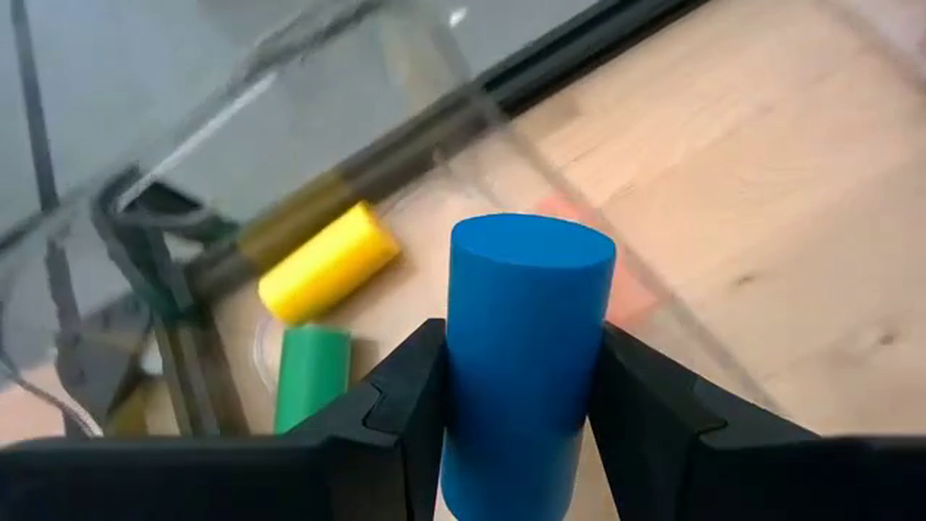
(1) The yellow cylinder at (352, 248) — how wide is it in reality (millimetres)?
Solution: 29 mm
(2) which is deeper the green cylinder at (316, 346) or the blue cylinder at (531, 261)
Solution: the green cylinder
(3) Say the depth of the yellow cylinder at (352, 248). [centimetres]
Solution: 20.7 cm
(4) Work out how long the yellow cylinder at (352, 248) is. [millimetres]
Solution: 62 mm
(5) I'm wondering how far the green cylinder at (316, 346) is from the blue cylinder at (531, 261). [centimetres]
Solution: 14.4 cm
